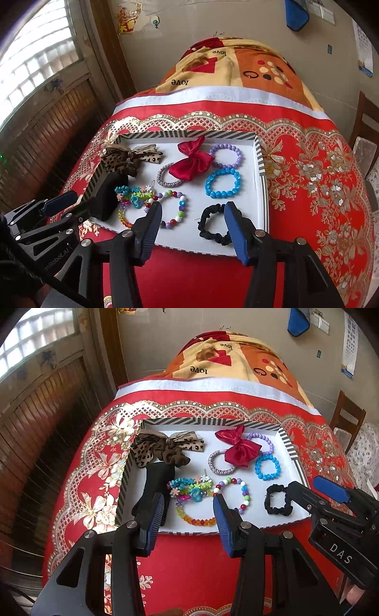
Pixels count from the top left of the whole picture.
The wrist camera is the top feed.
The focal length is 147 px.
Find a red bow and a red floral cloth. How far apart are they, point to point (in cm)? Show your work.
Red bow: pixel (192, 161), depth ≈ 26.5 cm
Red floral cloth: pixel (308, 178), depth ≈ 22.2 cm
Gap across the image ≈ 23.4 cm
Depth gap = 26.5 − 22.2 = 4.3 cm
Total distance = √(gap across the image² + depth gap²) = √(23.4² + 4.3²) = 23.8 cm
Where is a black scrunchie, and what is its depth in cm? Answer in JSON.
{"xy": [214, 225], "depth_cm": 20.4}
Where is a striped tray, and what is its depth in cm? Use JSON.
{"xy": [261, 156], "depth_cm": 23.1}
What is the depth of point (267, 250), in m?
0.060
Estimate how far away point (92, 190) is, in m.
0.256
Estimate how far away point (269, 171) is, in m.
0.250
